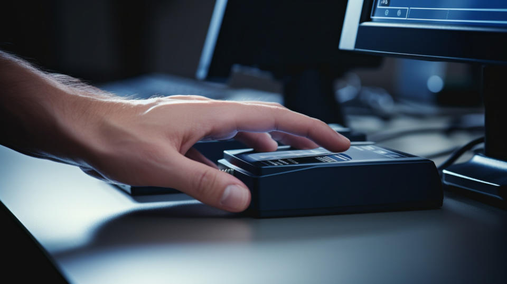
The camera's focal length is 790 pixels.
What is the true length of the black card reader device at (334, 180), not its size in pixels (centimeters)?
Roughly 14.5 centimeters.
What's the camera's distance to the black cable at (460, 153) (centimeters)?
Roughly 63.0 centimeters.
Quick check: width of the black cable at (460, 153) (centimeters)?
Roughly 0.5 centimeters.
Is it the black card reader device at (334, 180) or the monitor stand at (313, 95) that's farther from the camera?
The monitor stand.
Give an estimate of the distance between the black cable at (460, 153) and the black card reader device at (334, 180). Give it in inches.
Roughly 6.5 inches.
